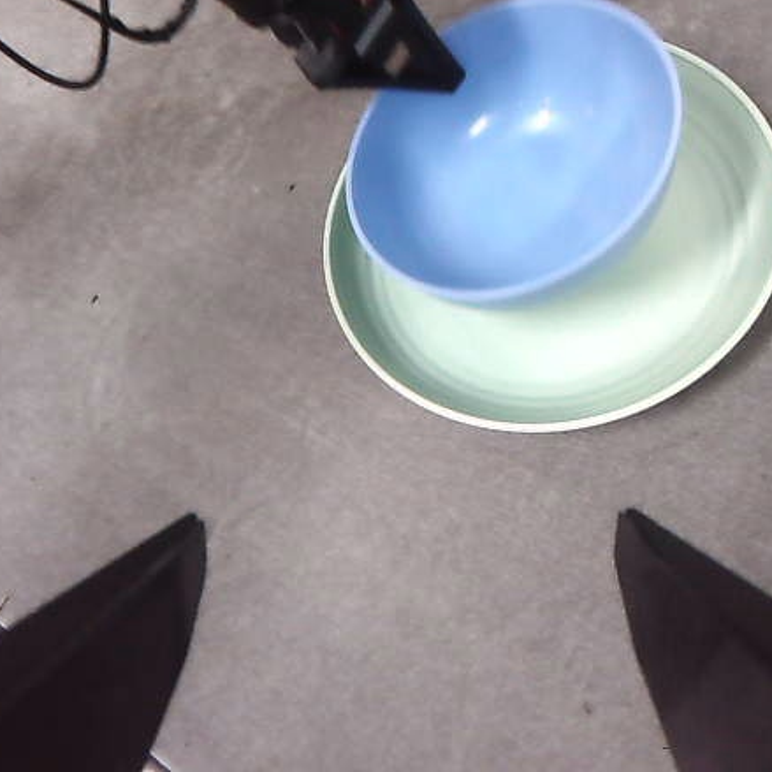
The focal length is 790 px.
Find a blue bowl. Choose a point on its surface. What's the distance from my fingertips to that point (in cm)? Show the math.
Where the fingertips would meet: at (415, 537), depth ≈ 12.3 cm
Blue bowl: at (491, 190), depth ≈ 36.8 cm
Ahead = object depth - fingertip depth = 36.8 - 12.3 = 24.5 cm
Right of the fingertips ≈ 3.7 cm
Down from the fingertips ≈ -10.3 cm
Total distance = √(ahead² + right² + down²) = √(24.5² + 3.7² + (-10.3)²) = 26.8 cm
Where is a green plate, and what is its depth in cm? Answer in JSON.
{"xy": [597, 354], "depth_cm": 33.7}
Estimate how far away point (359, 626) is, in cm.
32.3
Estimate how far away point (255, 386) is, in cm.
38.0
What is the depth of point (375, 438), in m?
0.354
